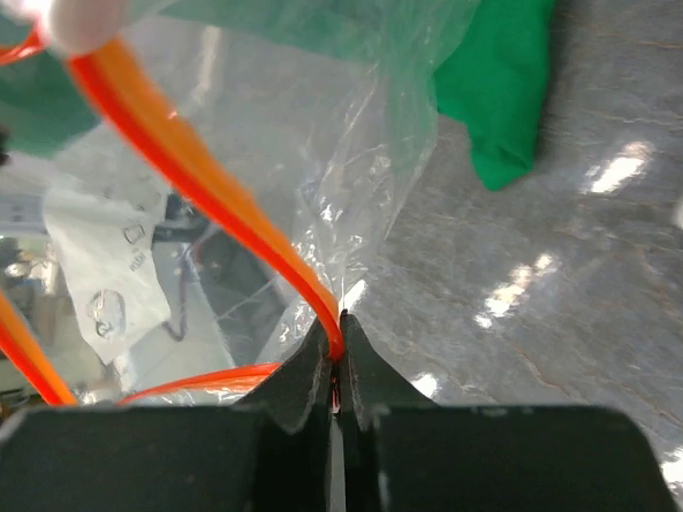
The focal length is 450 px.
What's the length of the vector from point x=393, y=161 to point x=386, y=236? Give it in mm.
approx. 59 mm
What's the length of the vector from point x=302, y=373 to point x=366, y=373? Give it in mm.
approx. 14 mm
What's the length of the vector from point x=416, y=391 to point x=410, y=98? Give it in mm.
approx. 289 mm
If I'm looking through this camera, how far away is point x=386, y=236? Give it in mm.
approx. 356 mm
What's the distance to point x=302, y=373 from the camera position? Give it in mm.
approx. 94 mm
